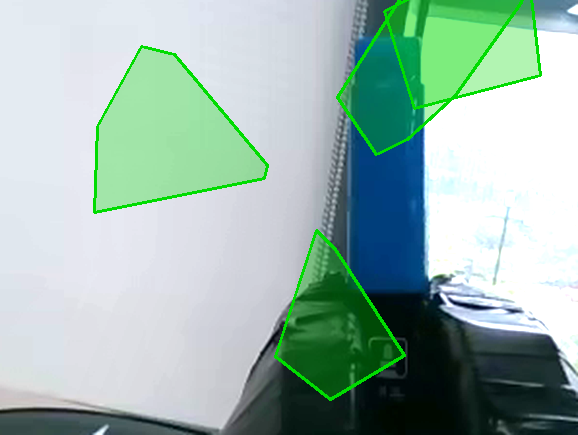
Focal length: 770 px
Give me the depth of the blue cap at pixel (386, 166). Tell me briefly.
Estimated at 9.1 cm.

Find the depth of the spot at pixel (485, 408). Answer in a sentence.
The spot at pixel (485, 408) sits about 6.4 cm away.

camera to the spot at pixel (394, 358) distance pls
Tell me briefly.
Roughly 8.5 cm from the viewpoint.

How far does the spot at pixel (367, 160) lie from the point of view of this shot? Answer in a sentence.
I'd say 9.2 cm.

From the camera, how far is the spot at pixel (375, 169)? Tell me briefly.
About 9.2 cm.

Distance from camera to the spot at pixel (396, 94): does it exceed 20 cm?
no

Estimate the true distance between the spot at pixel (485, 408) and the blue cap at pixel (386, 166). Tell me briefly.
Just about 3.6 cm.

